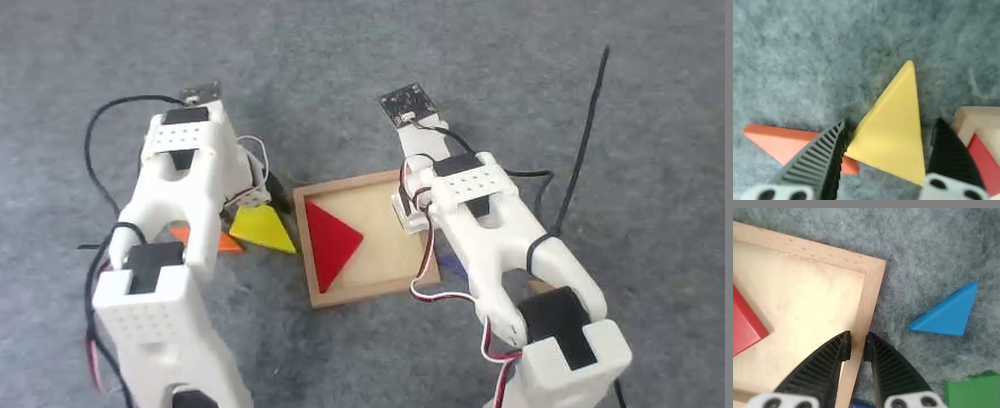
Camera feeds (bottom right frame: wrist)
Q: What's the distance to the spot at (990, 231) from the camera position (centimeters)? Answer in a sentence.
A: In camera coordinates, the spot at (990, 231) has a depth of 11.9 cm.
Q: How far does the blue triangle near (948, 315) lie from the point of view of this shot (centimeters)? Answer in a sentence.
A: The blue triangle near (948, 315) sits 12.1 cm from the camera.
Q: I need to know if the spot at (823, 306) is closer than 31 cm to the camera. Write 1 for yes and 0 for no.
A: 1
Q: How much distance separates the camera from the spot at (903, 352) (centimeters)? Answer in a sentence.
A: The camera is separated from the spot at (903, 352) by 13.4 cm.
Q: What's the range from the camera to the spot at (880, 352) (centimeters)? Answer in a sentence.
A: The spot at (880, 352) appears at a camera distance of 10.5 cm.
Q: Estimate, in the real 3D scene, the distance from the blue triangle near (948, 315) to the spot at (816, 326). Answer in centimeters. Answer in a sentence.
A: distance from the blue triangle near (948, 315) to the spot at (816, 326) is roughly 8.7 cm
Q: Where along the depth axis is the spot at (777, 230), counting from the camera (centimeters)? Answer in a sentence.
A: From the viewpoint of this photo, the spot at (777, 230) is 11.5 cm away.
